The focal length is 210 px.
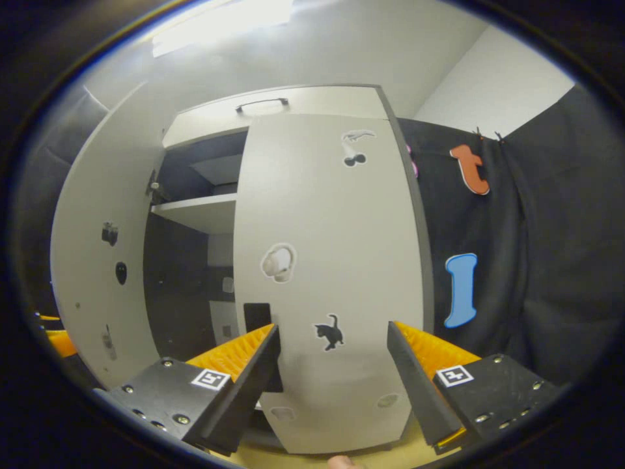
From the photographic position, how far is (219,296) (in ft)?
1.826

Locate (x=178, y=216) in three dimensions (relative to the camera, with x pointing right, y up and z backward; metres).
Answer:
(-0.302, 0.047, -0.400)

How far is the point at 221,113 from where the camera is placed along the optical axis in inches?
14.54

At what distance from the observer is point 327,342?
9.39 inches

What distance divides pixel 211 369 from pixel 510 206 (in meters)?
1.044

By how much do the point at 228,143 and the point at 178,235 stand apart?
0.895ft

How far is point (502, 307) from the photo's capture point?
1.677 ft

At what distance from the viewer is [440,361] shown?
0.076m

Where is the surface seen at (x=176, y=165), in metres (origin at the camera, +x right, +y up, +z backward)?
(-0.340, 0.191, -0.410)

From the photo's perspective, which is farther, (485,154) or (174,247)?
(485,154)

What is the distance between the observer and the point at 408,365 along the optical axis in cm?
8.7

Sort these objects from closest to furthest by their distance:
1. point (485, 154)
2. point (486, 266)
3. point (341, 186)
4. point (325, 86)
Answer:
point (341, 186) < point (325, 86) < point (486, 266) < point (485, 154)

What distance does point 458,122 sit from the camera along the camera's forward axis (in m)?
1.008

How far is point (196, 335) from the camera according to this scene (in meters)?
0.434

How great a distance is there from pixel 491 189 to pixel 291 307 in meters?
0.908

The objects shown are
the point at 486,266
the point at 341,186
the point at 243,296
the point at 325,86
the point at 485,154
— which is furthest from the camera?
the point at 485,154

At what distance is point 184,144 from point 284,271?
0.389m

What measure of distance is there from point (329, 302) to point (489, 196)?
2.736ft

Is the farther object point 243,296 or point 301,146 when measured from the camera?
point 301,146

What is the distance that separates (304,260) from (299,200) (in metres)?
0.094

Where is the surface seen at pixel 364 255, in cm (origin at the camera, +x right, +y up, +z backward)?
(6.8, -3.0, -26.5)

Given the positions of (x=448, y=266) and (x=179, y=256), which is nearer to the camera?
(x=179, y=256)

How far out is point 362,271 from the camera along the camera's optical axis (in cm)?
26.0
